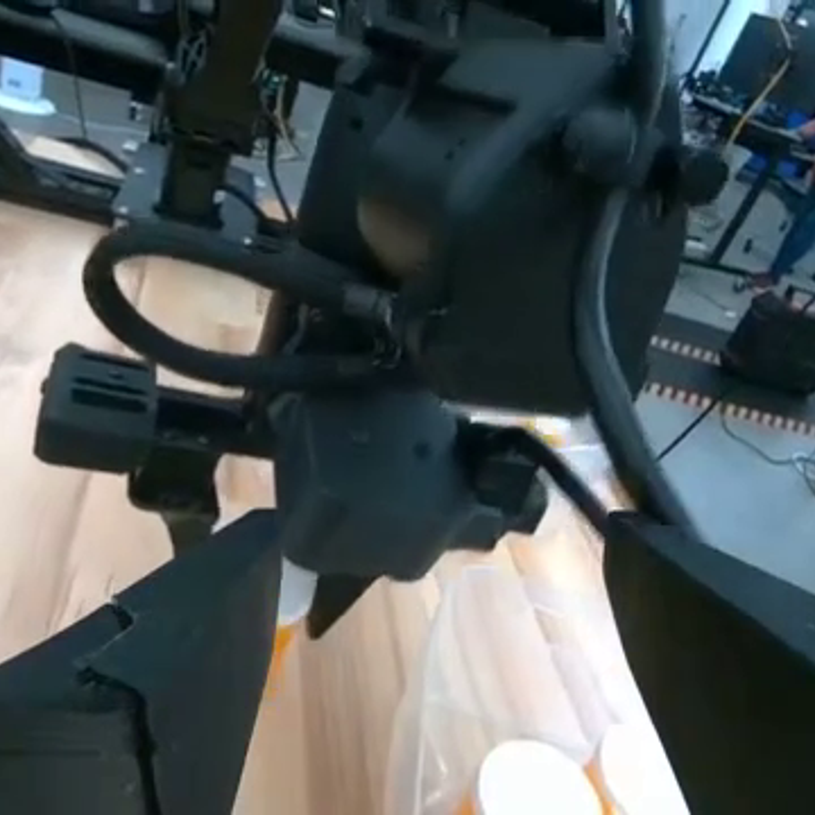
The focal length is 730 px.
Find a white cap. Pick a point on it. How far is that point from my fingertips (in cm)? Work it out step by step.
Where the fingertips would meet: pixel (458, 535), depth ≈ 10.9 cm
White cap: pixel (533, 782), depth ≈ 26.8 cm
Ahead = object depth − fingertip depth = 26.8 − 10.9 = 15.9 cm
Right of the fingertips ≈ 4.3 cm
Down from the fingertips ≈ 11.8 cm
Distance = √(ahead² + right² + down²) = √(15.9² + 4.3² + 11.8²) = 20.3 cm
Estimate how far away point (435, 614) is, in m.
0.395
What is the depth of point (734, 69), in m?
4.245
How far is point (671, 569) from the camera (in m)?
0.086
